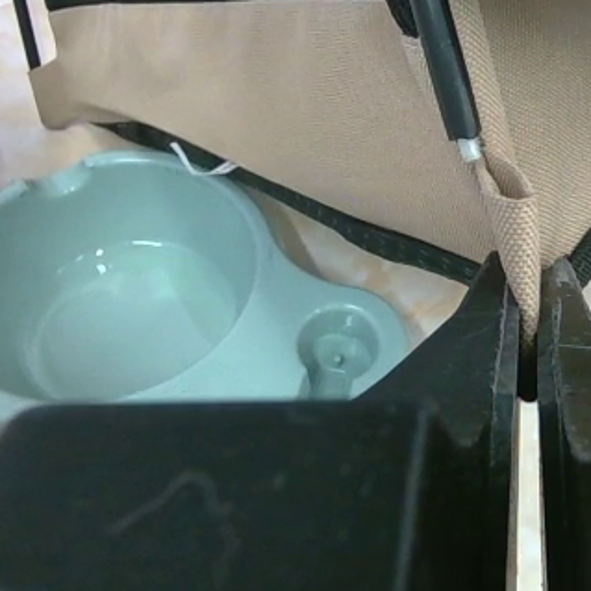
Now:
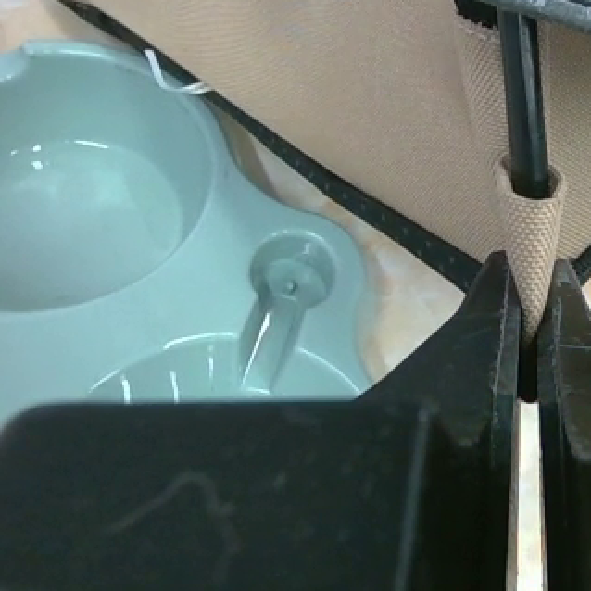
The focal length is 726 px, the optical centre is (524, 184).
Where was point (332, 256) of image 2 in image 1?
[374, 326]
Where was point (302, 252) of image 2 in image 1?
[346, 325]
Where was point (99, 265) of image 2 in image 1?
[160, 356]
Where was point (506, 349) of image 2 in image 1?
on the gripper
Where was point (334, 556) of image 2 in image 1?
on the gripper
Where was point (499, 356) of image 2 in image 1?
on the gripper
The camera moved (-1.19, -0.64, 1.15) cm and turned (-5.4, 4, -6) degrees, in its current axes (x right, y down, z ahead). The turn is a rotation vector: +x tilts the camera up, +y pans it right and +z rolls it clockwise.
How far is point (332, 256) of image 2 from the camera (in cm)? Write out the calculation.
In image 1: (374, 326)
Lens distortion: small
Corrected for the turn = (374, 326) rotated by (5.4, -4, 6) degrees = (312, 239)
Disparity in x = 312 - 332 = -20 px
Pixels from centre = 312 - 524 = -212 px
Depth = (focal length · move right - pixels from centre · move ahead) / disparity = (726 · (-1.19) - (-212) · 1.15) / (-20) = (-863.94 - (-243.8)) / (-20) = -620.14 / (-20) = 31.0 cm
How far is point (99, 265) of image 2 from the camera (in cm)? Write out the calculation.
In image 1: (160, 356)
Lens distortion: small
Corrected for the turn = (160, 356) rotated by (5.4, -4, 6) degrees = (88, 248)
Disparity in y = 248 - 265 = -17 px
Pixels from centre = 248 - 184 = 64 px
Depth = (focal length · move down - pixels from centre · move ahead) / disparity = (726 · (-0.64) - 64 · 1.15) / (-17) = (-464.64 - 73.6) / (-17) = -538.24 / (-17) = 31.7 cm
